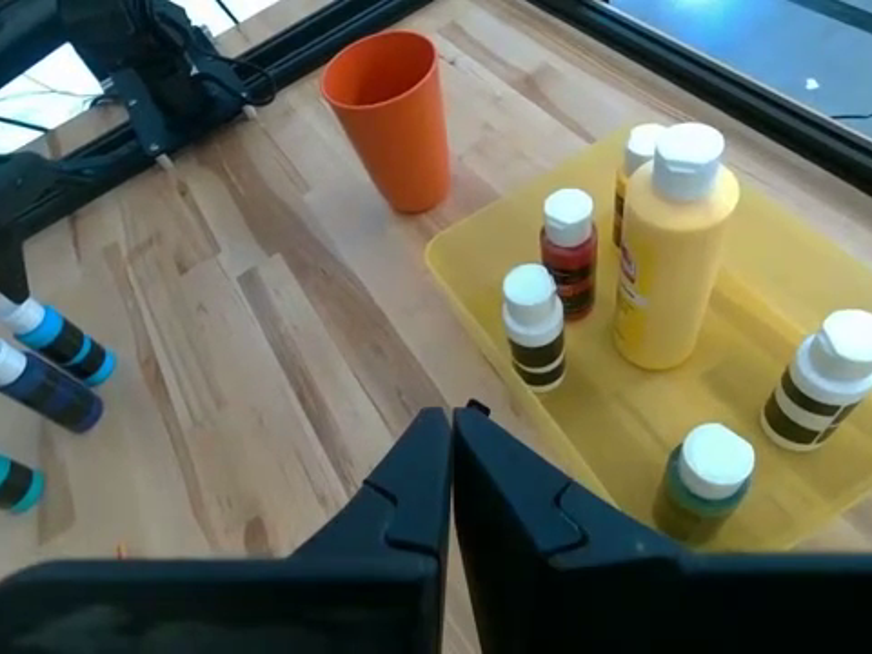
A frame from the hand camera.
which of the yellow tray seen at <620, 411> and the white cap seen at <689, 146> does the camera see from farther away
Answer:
The yellow tray.
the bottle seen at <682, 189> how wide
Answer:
4.7 centimeters.
